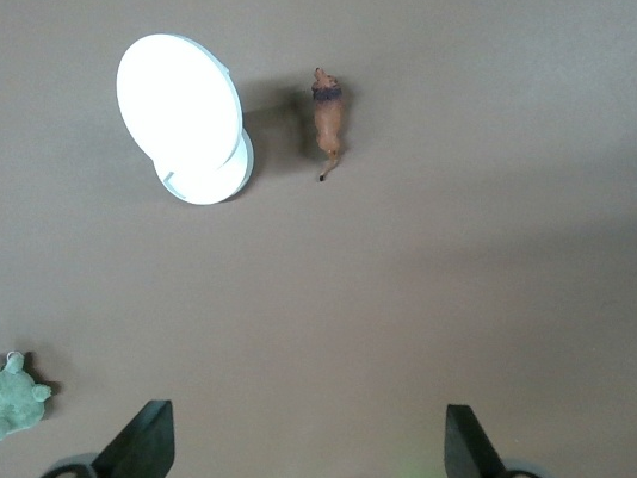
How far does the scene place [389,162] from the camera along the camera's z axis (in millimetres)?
595

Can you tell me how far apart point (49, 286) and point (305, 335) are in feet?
1.196

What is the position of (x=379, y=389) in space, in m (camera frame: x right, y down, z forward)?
(0.089, 0.218, 0.660)

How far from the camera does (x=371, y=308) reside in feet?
2.086

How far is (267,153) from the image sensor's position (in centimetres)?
60.2

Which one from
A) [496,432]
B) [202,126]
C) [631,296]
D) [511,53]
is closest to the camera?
[202,126]

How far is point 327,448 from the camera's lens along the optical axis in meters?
0.685

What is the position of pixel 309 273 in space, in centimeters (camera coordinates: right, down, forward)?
(-1.2, 4.7, 63.1)

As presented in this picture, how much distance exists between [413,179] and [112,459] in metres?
0.529

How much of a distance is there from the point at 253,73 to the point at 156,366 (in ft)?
1.408

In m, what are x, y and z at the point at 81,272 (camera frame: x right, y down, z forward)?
(-0.327, 0.047, 0.649)

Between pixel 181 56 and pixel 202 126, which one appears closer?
pixel 181 56

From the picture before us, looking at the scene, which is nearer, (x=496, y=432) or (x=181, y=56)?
(x=181, y=56)

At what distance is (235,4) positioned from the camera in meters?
0.569

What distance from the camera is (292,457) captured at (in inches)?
27.22

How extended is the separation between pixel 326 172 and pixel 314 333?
0.737 ft

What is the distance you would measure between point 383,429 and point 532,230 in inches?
14.07

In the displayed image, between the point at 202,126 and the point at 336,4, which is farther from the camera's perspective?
the point at 336,4

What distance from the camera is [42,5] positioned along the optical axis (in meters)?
0.581

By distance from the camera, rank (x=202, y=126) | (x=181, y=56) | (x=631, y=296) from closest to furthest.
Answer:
(x=181, y=56) < (x=202, y=126) < (x=631, y=296)

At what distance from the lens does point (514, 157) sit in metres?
0.584

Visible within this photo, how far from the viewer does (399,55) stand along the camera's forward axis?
568 millimetres

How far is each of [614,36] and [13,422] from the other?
3.047 ft
